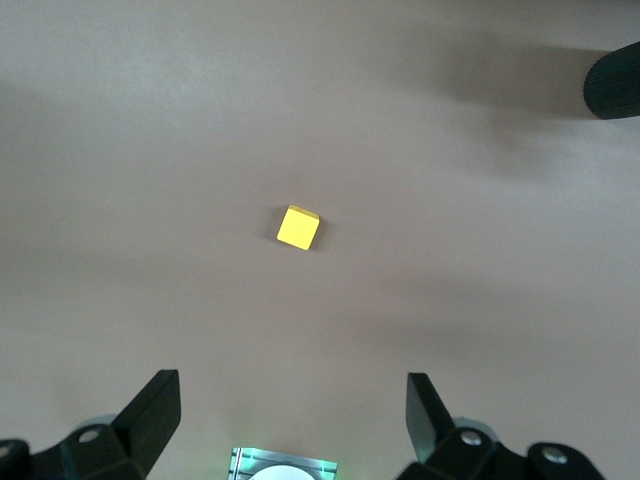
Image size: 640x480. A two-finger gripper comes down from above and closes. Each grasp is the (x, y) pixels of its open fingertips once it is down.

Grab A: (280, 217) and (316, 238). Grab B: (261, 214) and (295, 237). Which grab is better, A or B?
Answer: A

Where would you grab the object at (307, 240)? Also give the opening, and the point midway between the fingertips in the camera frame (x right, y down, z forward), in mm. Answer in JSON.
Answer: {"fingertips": [[278, 216], [320, 233]], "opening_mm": 69, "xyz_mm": [-36, -25, 598]}

